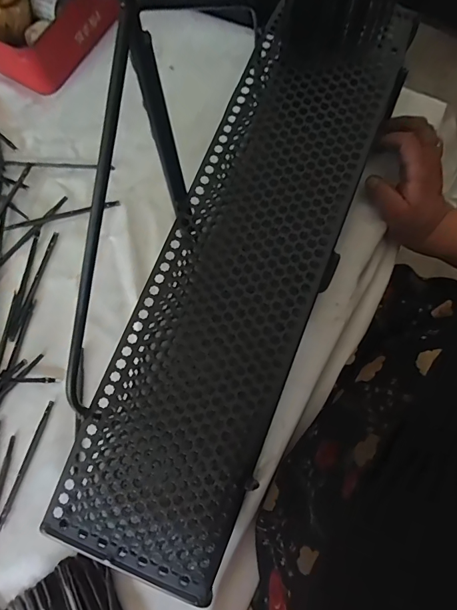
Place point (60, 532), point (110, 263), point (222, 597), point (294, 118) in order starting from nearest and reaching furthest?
point (60, 532)
point (222, 597)
point (294, 118)
point (110, 263)

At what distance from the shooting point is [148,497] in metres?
0.298

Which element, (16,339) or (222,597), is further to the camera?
(16,339)

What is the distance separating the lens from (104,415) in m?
0.323

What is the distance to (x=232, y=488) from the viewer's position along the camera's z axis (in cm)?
29.8

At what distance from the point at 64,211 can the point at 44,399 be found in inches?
8.55

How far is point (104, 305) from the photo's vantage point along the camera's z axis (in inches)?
17.73

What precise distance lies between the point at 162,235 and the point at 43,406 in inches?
8.79

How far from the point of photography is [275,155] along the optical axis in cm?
40.5

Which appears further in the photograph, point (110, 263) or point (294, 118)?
point (110, 263)

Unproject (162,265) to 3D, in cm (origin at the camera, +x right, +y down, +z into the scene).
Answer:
(-5.9, -3.4, 36.8)

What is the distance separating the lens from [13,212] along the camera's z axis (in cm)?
47.5

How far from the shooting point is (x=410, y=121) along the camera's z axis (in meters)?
0.473

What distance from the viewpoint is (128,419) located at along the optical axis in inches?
12.50

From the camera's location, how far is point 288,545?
1.067 feet

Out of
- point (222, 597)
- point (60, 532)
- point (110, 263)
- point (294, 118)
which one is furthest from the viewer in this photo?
point (110, 263)

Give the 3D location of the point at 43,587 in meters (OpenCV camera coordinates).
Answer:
(-0.172, 0.262, 0.336)

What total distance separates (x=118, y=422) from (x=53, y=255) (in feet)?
0.781

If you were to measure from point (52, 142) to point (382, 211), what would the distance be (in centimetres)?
39.9

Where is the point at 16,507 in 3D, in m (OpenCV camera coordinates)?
(-0.213, 0.203, 0.375)

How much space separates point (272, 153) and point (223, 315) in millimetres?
166

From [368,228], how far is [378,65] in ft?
0.495

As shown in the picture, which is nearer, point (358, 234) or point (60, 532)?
point (60, 532)
